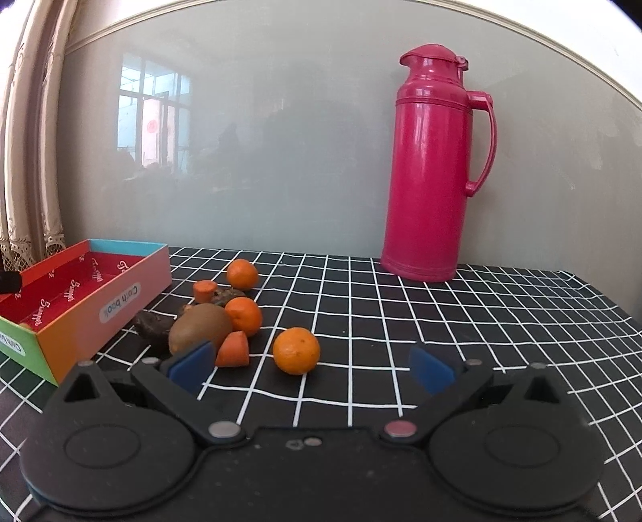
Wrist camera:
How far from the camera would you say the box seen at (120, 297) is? Around 26.6 cm.
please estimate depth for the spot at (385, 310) Around 35.3 cm.
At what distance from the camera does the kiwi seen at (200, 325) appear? Around 23.0 cm.
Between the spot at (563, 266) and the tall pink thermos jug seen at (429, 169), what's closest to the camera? The tall pink thermos jug seen at (429, 169).
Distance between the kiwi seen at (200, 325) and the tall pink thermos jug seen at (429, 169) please Around 36.3 cm.
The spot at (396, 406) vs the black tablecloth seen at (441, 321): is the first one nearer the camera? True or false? True.
